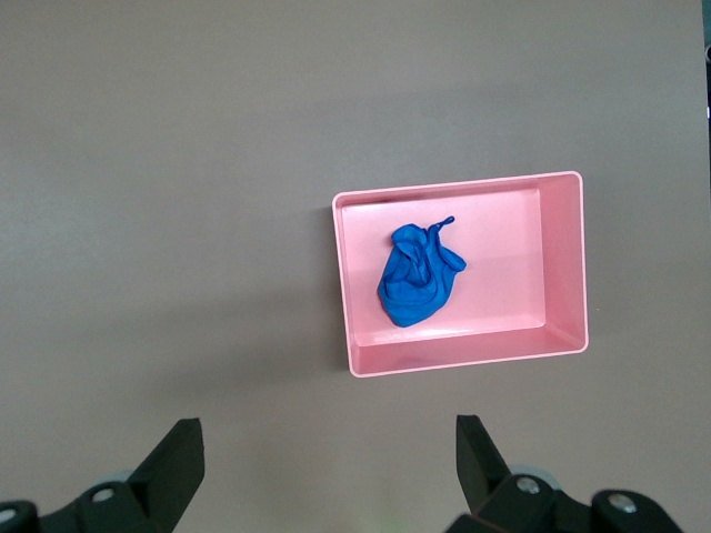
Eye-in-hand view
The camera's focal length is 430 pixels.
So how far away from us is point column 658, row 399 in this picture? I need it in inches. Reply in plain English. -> Along the camera's viewing axis, point column 658, row 399 is 27.0 inches out.
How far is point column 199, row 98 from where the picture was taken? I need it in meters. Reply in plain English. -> The range from the camera to point column 199, row 98 is 0.611 meters.
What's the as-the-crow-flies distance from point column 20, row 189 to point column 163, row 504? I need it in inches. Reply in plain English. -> The distance of point column 20, row 189 from point column 163, row 504 is about 27.0 inches.
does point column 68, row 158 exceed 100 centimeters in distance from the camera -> nope
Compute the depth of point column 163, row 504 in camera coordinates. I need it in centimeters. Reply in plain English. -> From where the picture was taken, point column 163, row 504 is about 12.0 centimeters away.
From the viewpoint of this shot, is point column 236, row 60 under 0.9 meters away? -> yep
